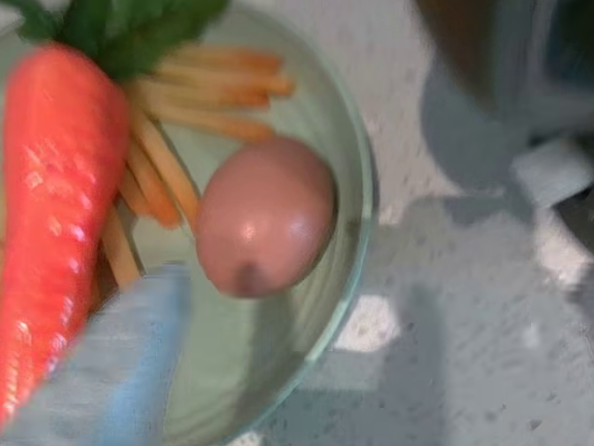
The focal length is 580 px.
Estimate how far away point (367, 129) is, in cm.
23.0
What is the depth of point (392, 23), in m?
0.243
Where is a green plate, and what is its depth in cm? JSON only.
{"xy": [259, 340], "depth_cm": 21.6}
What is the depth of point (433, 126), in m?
0.227
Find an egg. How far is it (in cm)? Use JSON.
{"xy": [263, 231], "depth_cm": 18.5}
